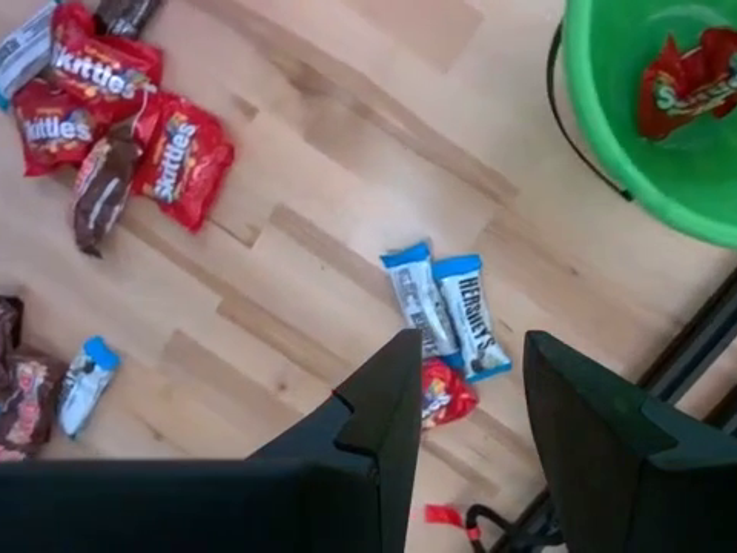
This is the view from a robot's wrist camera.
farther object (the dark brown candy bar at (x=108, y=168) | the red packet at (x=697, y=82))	dark brown candy bar
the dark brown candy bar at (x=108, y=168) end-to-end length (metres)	0.094
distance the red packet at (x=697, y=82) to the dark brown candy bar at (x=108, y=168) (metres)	0.387
